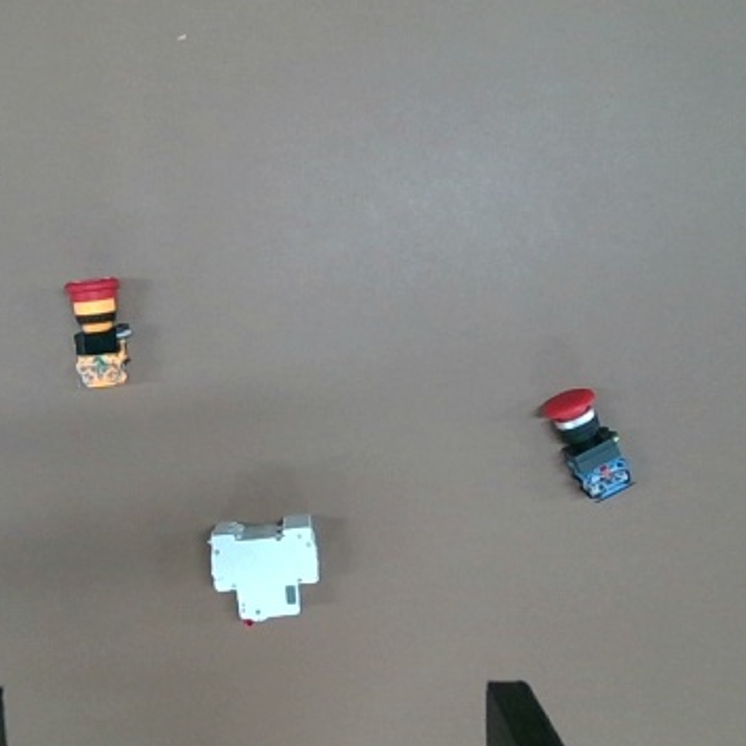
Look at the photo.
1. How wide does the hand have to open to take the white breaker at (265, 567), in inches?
Approx. 3.0 in
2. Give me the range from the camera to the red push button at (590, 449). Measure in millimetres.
Approx. 590 mm
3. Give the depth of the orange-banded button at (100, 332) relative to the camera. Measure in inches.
Approx. 23.0 in
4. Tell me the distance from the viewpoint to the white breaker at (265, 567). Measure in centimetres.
Approx. 59.7 cm
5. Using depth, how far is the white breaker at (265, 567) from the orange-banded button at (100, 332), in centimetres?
Approx. 20.7 cm
